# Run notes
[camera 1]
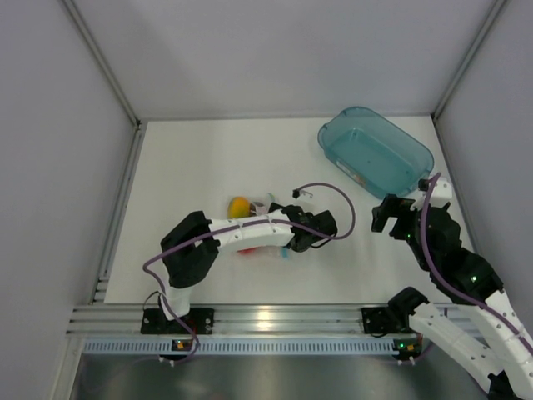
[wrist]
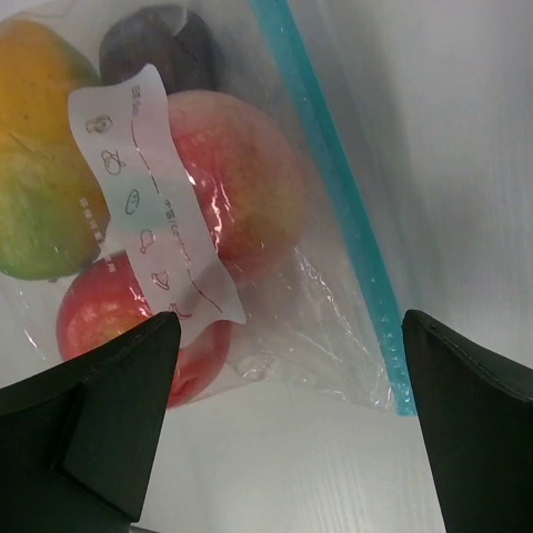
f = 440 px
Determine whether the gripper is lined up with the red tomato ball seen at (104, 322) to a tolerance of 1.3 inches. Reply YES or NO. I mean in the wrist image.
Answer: NO
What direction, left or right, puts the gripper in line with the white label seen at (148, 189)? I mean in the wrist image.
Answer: left
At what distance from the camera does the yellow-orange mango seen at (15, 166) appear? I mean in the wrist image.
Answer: about 6.2 inches
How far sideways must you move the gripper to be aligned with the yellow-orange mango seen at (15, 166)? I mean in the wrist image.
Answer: left by 4.0 inches
